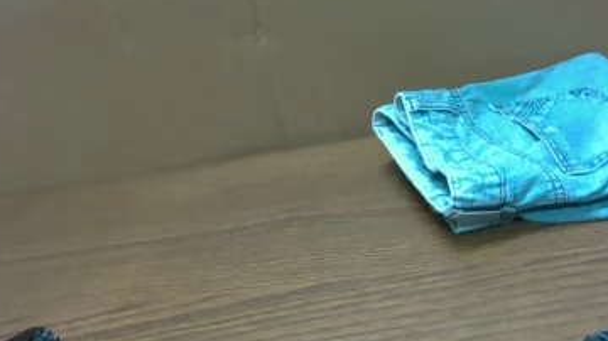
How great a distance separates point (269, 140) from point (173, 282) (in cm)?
24.1

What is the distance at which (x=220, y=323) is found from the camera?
40.1 centimetres

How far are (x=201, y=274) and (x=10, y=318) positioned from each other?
16.4 cm

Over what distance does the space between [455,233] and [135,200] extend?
14.24 inches

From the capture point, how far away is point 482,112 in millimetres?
508

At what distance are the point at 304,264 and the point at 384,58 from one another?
0.27 m

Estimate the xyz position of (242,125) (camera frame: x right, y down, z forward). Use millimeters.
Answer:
(-72, -53, 645)

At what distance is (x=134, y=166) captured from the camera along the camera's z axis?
2.234ft

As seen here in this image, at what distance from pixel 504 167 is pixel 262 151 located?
12.70 inches

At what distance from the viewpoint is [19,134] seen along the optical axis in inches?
26.28

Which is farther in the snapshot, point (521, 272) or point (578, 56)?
point (578, 56)

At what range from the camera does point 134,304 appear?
0.44 m

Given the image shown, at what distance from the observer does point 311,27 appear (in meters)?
0.58

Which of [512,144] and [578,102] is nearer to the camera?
[512,144]

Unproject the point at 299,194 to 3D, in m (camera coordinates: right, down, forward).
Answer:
(-0.004, 0.024, 0.551)

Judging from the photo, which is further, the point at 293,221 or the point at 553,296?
the point at 293,221

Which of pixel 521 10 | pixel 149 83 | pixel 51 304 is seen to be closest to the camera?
pixel 51 304

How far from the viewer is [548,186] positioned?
0.40 metres

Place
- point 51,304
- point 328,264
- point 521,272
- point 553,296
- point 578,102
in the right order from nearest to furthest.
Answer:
point 553,296 < point 521,272 < point 328,264 < point 51,304 < point 578,102

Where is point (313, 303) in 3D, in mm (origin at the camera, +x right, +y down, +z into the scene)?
(7, 96, 400)

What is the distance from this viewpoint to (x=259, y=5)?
57.3 cm

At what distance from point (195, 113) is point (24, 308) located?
271mm

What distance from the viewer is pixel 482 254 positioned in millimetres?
404
